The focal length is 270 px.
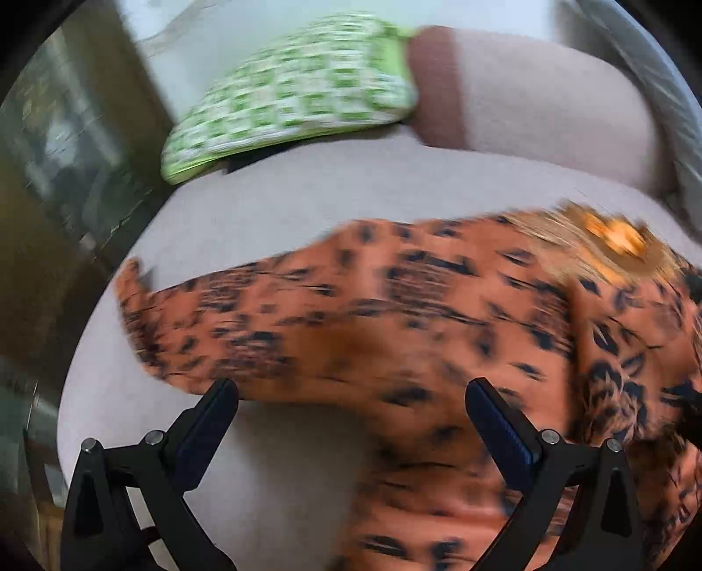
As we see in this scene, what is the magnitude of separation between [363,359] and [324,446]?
6.5cm

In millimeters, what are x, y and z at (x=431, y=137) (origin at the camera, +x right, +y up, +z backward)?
(134, 268, -372)

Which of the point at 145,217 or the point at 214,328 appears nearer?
the point at 214,328

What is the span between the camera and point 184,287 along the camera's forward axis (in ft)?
0.96

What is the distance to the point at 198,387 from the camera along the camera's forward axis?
0.19 meters

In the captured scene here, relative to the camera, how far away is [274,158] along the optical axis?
1.327 ft

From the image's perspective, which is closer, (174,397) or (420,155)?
(174,397)

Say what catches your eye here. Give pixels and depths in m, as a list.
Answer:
- orange leopard-print garment (395,316): 0.185 m

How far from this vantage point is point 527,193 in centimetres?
25.3

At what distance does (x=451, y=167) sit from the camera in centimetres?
31.1

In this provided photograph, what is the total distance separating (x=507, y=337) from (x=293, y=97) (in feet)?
1.36

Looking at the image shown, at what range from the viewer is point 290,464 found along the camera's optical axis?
6.12 inches

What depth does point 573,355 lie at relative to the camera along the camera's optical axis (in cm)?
14.5

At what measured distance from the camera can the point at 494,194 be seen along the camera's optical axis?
261mm

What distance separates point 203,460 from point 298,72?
0.46 metres

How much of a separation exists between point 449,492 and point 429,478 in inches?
0.63

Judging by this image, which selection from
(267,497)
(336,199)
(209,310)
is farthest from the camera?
(336,199)

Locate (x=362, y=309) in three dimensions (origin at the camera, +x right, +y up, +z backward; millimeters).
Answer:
(8, -7, -191)
